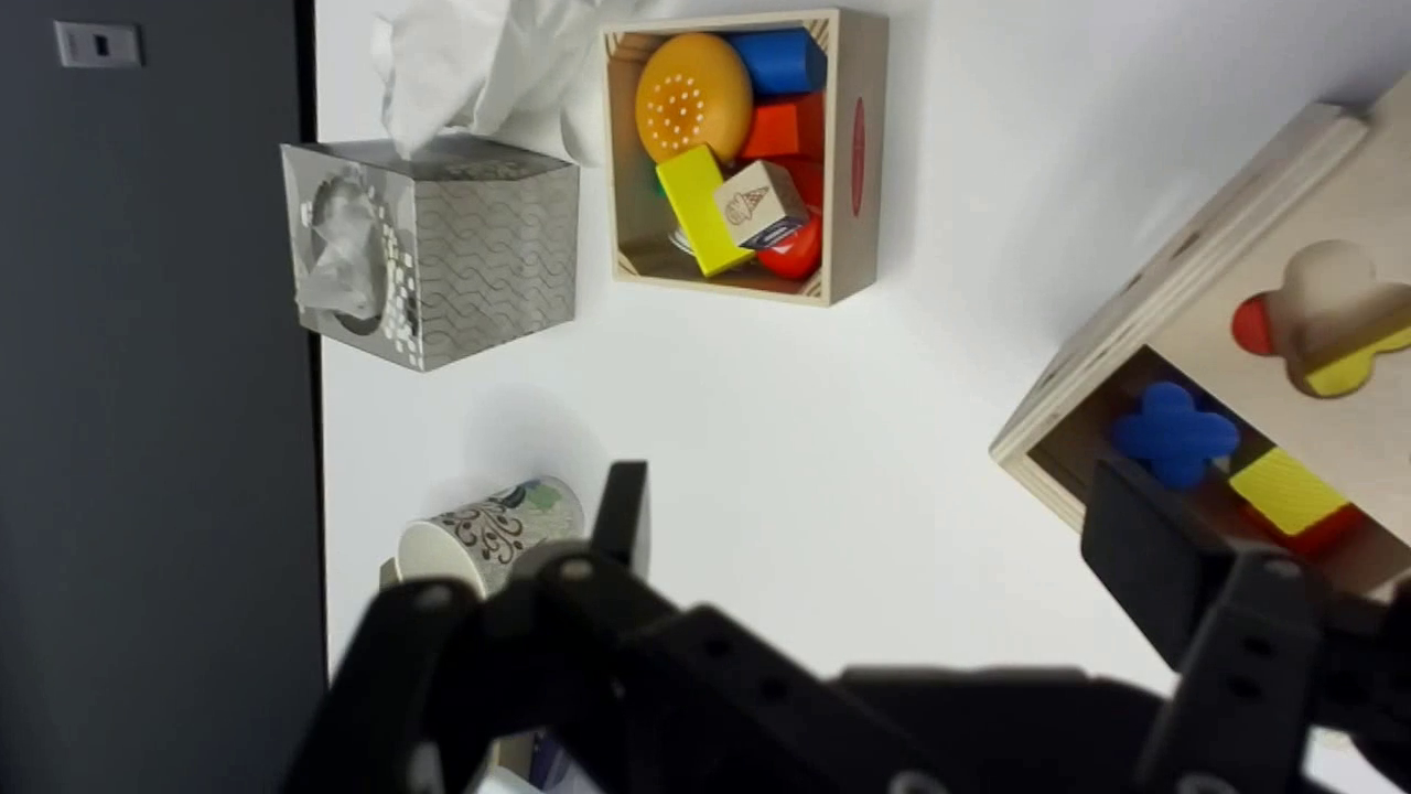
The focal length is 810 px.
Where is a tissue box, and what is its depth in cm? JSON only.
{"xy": [496, 248], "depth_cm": 46.7}
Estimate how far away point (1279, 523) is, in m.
0.300
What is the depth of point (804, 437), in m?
0.481
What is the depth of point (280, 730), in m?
2.188
